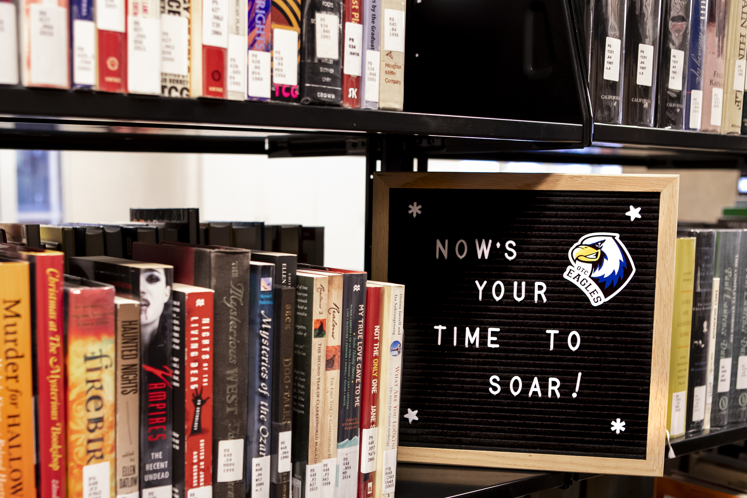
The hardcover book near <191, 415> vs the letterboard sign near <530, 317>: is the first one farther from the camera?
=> No.
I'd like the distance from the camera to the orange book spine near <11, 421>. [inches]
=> 32.2 inches.
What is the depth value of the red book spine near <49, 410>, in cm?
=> 83.3 centimetres.
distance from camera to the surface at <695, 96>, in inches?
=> 46.8 inches.
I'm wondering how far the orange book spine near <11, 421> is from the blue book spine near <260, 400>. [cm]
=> 20.9 centimetres.
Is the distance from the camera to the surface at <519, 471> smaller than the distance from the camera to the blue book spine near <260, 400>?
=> No.
